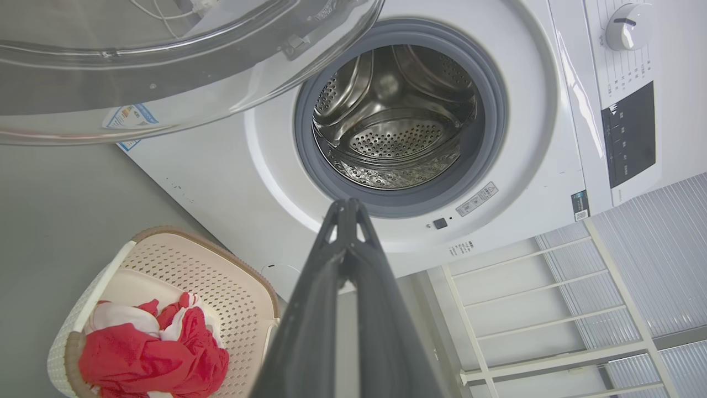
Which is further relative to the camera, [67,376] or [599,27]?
[599,27]

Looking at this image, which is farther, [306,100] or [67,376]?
[306,100]

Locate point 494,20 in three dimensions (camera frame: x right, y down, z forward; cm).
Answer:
(18.7, -22.0, 34.7)

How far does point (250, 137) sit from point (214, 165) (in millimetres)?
96

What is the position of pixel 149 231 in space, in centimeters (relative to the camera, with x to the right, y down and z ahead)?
(-27.8, 5.7, 37.5)

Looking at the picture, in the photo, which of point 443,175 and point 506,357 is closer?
point 443,175

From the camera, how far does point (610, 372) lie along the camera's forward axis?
4.690 feet

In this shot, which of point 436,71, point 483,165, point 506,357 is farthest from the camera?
point 506,357

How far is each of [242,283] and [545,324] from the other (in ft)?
6.186

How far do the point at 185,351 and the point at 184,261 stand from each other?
144 millimetres

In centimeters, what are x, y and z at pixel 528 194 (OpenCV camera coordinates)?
(30.6, 0.8, 46.4)

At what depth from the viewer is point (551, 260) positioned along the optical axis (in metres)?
1.648

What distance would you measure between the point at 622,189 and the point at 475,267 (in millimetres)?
1556

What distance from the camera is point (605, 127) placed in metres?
0.397

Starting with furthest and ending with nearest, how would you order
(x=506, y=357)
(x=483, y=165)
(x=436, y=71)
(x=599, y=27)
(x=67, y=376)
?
(x=506, y=357) → (x=436, y=71) → (x=483, y=165) → (x=599, y=27) → (x=67, y=376)

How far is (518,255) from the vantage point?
5.710 ft

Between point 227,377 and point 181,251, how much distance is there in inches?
9.50

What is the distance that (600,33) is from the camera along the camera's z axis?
0.333 metres

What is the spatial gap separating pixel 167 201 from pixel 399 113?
634 mm

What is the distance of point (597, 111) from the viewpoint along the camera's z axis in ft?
1.262

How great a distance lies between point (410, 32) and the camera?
0.369m

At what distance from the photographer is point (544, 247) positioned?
1667mm

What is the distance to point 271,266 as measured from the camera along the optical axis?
643mm
